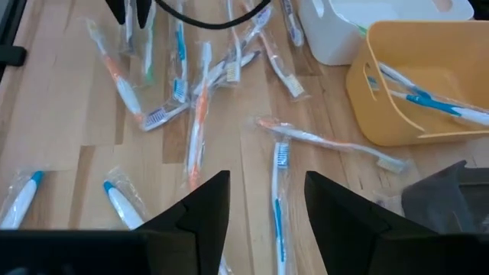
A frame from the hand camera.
<question>Gripper needs to face the blue-and-white toothbrush at column 17, row 210. What's the shift across and up/down, in mm?</question>
<answer>225 millimetres to the left and 90 millimetres down.</answer>
<question>Still short of the blue-and-white toothbrush at column 17, row 210 after the jaws advance 200 millimetres straight ahead?</question>
<answer>Nope.</answer>
